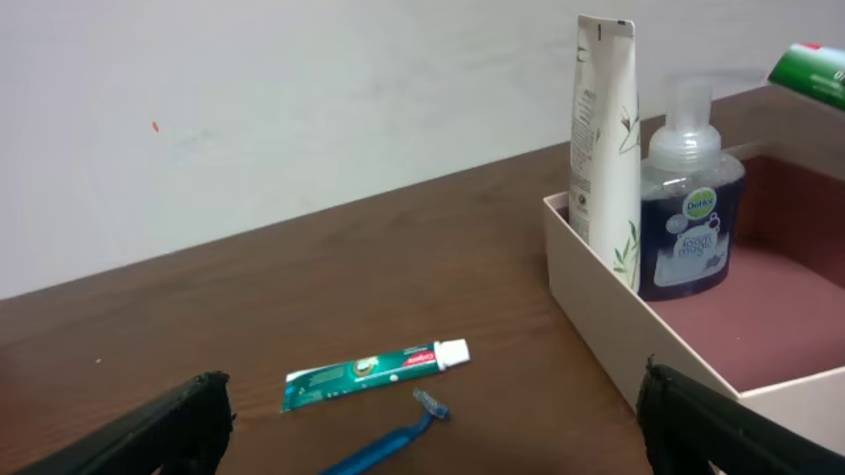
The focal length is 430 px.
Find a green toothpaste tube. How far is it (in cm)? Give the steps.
Location: (324, 383)
Edges: (285, 393), (467, 346)
Apparent span = sqrt((467 - 285)^2 + (393 - 346)^2) = 188 px
Actual span: about 14.3 cm
Distance = focal length * actual span / apparent span = 430 * 14.3 / 188 = 32.7 cm
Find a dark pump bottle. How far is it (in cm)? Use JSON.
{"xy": [693, 176], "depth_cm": 28.2}
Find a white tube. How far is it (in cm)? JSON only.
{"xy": [605, 107], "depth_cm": 23.4}
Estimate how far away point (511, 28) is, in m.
0.550
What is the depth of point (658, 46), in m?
0.604
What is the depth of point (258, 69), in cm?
51.1
